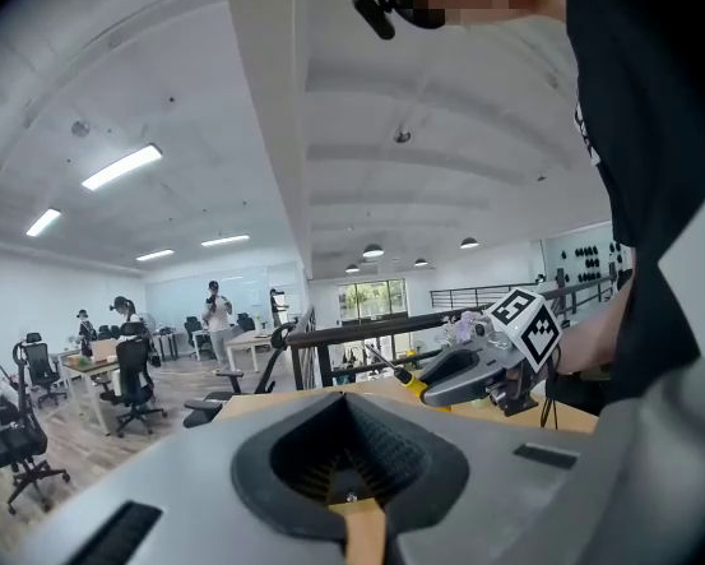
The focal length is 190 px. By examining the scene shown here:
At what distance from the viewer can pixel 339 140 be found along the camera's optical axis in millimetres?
2919

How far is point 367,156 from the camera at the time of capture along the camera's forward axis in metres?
3.372

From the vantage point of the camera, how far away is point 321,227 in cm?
593.5

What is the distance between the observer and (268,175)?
3.484 m

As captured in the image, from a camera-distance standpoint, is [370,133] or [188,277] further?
[188,277]

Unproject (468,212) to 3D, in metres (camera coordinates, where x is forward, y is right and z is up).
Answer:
(5.857, 3.889, 2.407)

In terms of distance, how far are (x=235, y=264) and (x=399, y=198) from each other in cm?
500.9

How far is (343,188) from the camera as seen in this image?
4275 millimetres

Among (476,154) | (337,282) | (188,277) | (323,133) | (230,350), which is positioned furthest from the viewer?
(337,282)

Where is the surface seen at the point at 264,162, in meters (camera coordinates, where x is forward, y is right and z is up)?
(3.106, -1.593, 2.254)

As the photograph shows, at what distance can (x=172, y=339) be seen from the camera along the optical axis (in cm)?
407.6

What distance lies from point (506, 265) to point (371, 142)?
5.794 meters

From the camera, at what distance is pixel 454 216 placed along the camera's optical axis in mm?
6085

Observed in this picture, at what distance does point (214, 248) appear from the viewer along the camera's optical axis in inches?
194.46

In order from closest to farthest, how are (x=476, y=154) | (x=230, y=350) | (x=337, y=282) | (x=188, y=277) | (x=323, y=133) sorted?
(x=230, y=350) < (x=323, y=133) < (x=476, y=154) < (x=188, y=277) < (x=337, y=282)

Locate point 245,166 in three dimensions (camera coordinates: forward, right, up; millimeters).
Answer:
(3052, -1957, 2208)

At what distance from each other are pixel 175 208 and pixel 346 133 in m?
4.141

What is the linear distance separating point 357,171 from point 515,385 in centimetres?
437.2

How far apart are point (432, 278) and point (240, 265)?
7.395m

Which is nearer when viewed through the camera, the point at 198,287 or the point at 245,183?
the point at 245,183

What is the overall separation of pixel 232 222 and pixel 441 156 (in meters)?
5.449

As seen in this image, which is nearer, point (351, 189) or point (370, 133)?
point (370, 133)

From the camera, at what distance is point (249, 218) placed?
4.909m
